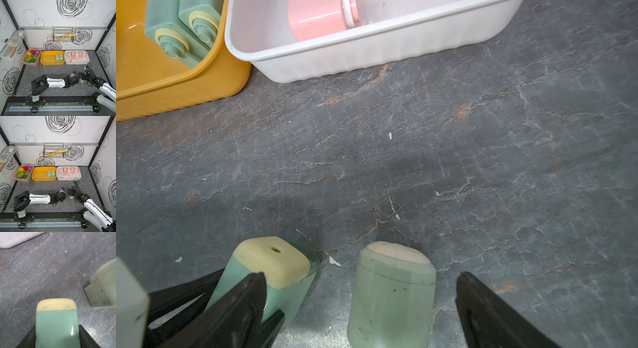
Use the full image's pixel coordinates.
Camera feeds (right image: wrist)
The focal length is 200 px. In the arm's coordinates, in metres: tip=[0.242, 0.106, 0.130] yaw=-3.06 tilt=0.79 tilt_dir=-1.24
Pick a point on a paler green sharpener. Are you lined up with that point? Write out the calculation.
Paler green sharpener: at (389, 300)
Going straight down, the gripper lands at: (374, 270)
Offset right in the picture ≈ 0.010 m
Offset up in the picture ≈ -0.015 m
Picture right, in the arm's axes = (cos(yaw), sin(yaw)) = (cos(-3.06), sin(-3.06)) = (-0.997, -0.082)
Picture up, in the arm's axes = (-sin(yaw), cos(yaw)) = (0.082, -0.997)
Move = offset right * picture right + offset up * picture up = 0.010 * (-0.997, -0.082) + (-0.015) * (0.082, -0.997) = (-0.011, 0.014) m
New position = tip + move = (0.242, 0.106) + (-0.011, 0.014) = (0.231, 0.120) m
Length of the move = sqrt((-0.011)^2 + 0.014^2) = 0.018 m
Lined up (within 0.02 m)? 0.018 < 0.02, so yes
